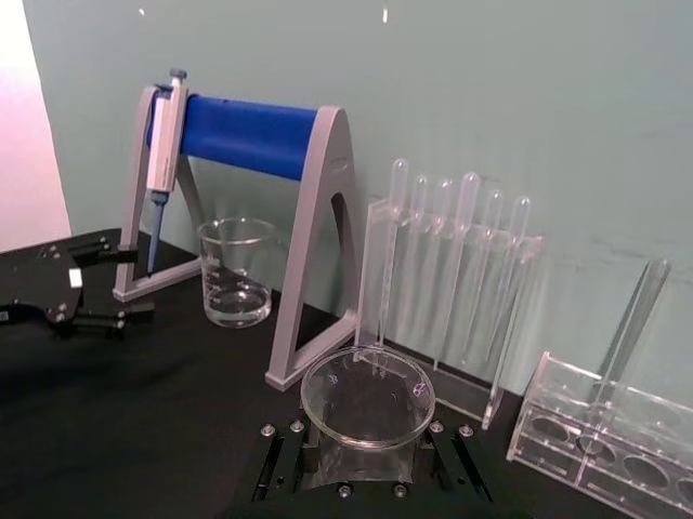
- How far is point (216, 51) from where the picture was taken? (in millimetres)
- 572 millimetres
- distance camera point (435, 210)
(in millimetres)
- 393 millimetres
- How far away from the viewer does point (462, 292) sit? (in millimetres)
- 452 millimetres
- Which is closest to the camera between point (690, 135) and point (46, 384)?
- Point (690, 135)
